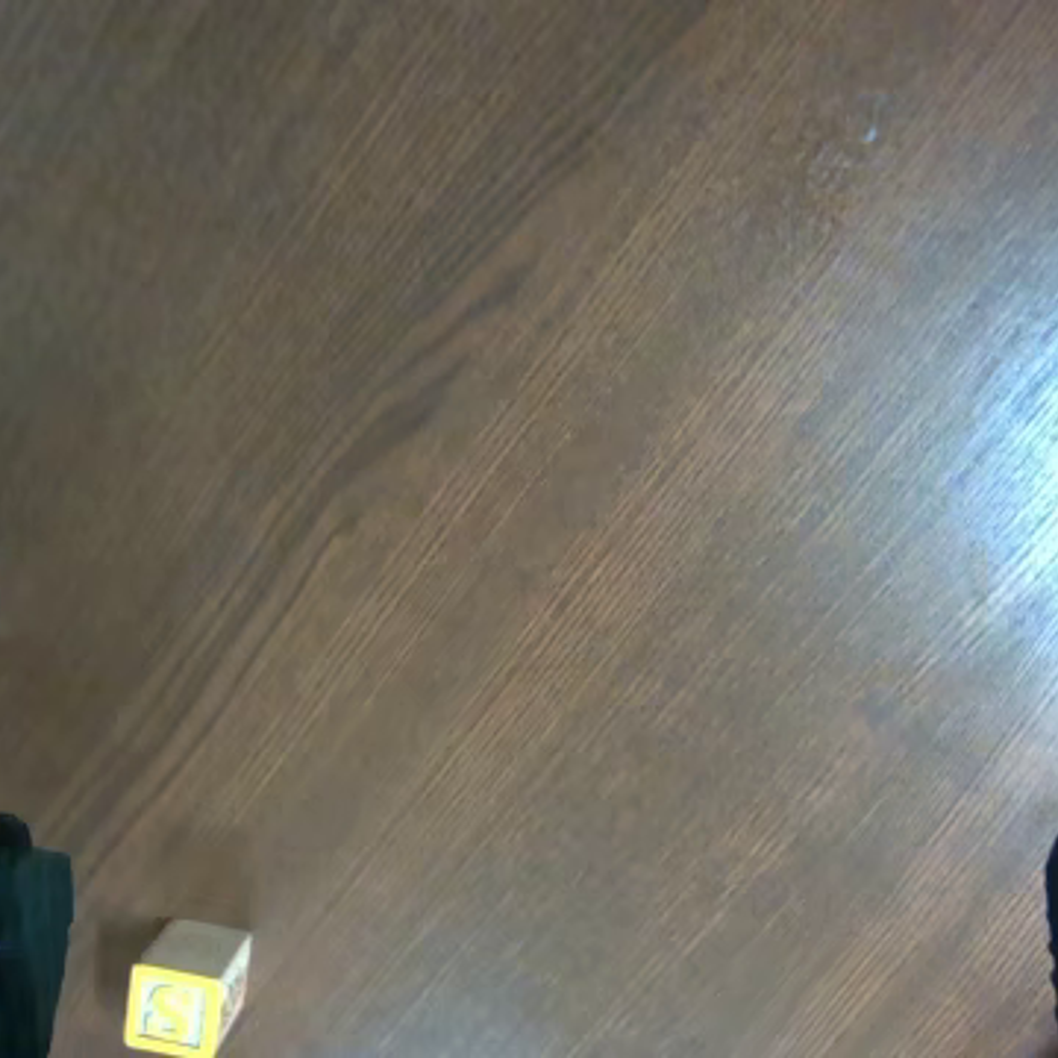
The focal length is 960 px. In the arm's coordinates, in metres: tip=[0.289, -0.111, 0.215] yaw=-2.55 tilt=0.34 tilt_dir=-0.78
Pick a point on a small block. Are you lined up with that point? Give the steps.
Small block: at (195, 965)
Going straight down, the gripper lands at: (558, 567)
Offset right in the image: about -0.119 m
Offset up in the image: about -0.134 m
Image right, in the arm's axes = (cos(yaw), sin(yaw)) = (cos(-2.55), sin(-2.55)) = (-0.830, -0.558)
Image up, in the arm's axes = (-sin(yaw), cos(yaw)) = (0.558, -0.830)
Move = offset right * image right + offset up * image up = -0.119 * (-0.830, -0.558) + (-0.134) * (0.558, -0.830) = (0.024, 0.178) m
Target = tip + move = (0.289, -0.111) + (0.024, 0.178) = (0.313, 0.067) m
Length of the move = sqrt(0.024^2 + 0.178^2) = 0.180 m
Lined up (within 0.02 m)? 0.180 >= 0.02, so no
